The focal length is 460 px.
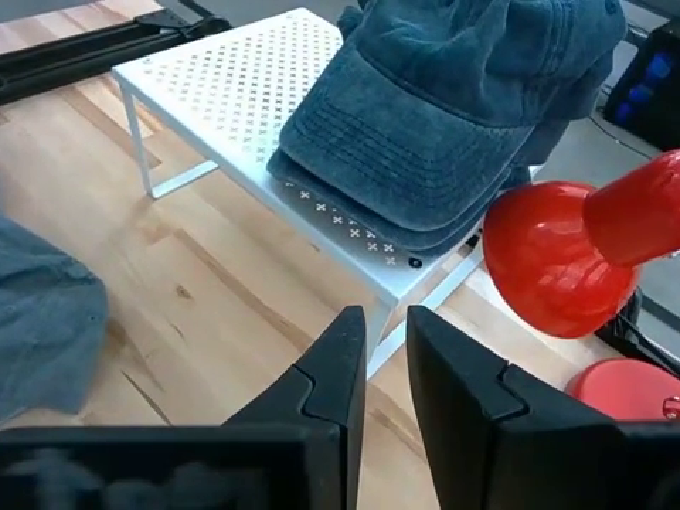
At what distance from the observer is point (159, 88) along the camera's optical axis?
0.391m

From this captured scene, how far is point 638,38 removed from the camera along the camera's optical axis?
2107 mm

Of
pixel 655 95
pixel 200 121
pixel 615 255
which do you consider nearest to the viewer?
pixel 615 255

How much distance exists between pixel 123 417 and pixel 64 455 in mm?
388

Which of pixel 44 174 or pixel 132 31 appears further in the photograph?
pixel 132 31

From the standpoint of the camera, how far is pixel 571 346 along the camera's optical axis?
0.478 m

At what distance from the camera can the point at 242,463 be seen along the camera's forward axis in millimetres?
34

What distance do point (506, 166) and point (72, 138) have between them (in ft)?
1.641

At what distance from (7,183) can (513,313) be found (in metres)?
0.561

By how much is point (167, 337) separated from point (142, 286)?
0.062 m

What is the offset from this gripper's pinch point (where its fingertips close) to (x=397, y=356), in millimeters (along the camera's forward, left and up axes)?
(336, -42, -79)

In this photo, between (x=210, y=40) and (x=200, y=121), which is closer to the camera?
(x=200, y=121)

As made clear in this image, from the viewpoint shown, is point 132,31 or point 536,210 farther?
point 132,31

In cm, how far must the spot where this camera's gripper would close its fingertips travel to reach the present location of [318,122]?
20.5

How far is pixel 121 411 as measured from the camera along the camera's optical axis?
374mm

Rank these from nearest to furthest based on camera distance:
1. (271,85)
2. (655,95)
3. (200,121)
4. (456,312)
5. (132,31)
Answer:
(200,121)
(271,85)
(456,312)
(132,31)
(655,95)

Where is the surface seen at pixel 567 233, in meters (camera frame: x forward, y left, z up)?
(0.300, -0.150, 0.014)

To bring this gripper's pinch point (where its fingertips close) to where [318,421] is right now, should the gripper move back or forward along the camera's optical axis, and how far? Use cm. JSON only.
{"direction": "back", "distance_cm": 5.1}

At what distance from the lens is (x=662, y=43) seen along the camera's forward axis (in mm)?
1974

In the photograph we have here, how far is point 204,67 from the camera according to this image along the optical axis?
0.422m

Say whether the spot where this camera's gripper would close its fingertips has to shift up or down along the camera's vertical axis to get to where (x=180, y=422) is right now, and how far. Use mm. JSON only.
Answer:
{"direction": "down", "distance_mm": 118}

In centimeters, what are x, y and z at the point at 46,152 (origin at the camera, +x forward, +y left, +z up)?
(53.3, 33.6, 11.7)

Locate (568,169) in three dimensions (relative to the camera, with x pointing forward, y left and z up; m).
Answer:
(2.030, -1.024, 0.382)

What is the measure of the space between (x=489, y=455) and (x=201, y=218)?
0.485 metres

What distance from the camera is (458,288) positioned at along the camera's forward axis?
509 mm

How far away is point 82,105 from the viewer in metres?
0.593

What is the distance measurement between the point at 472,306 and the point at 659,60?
7.214ft
